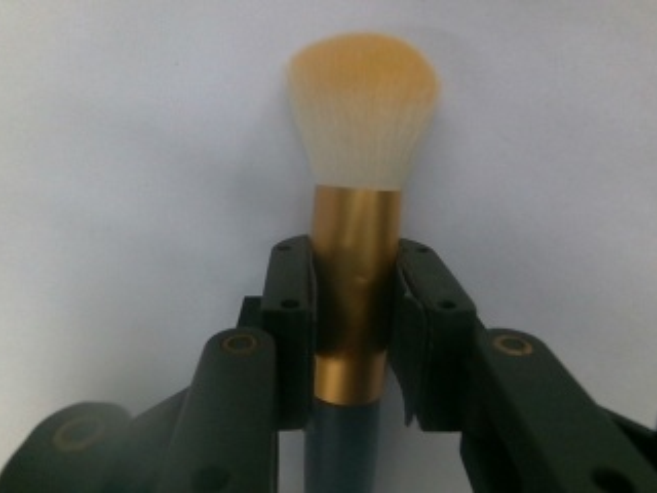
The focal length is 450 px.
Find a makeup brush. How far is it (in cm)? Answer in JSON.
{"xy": [362, 79], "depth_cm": 8.2}
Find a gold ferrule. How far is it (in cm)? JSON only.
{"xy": [356, 214], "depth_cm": 8.2}
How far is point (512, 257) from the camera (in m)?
0.108
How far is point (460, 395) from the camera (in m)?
0.075
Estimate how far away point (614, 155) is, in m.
0.104
